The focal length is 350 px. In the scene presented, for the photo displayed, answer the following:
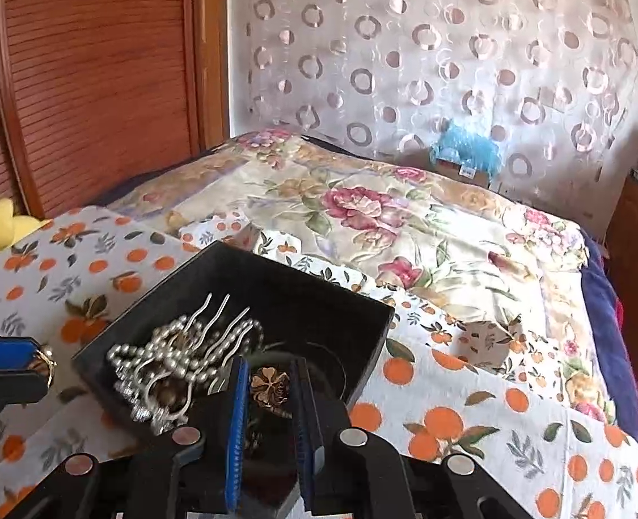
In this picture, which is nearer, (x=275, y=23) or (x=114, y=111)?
(x=114, y=111)

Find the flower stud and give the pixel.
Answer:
(270, 383)

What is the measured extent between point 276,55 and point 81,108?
1.42 m

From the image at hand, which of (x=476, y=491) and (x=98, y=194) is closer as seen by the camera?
(x=476, y=491)

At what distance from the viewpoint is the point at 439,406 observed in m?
0.20

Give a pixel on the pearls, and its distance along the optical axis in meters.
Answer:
[146, 360], 0.169 meters

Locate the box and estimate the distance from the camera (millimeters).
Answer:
[343,323], 205 millimeters

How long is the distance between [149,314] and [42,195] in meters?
0.85

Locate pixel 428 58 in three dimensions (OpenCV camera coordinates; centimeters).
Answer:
(60.8, -105.3, 156.2)

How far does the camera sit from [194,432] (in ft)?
0.24

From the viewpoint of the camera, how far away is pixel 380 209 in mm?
1026

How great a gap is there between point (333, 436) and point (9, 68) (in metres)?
0.96

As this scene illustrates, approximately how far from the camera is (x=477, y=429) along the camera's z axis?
0.19 metres

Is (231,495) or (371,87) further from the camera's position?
(371,87)

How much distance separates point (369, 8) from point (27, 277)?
193.9cm

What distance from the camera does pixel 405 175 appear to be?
4.027ft

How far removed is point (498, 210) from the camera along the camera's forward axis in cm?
108.6

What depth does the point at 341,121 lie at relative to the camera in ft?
6.37

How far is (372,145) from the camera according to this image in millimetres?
1947

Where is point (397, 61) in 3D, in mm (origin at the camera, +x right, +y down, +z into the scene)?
(453, -1053, 1628)
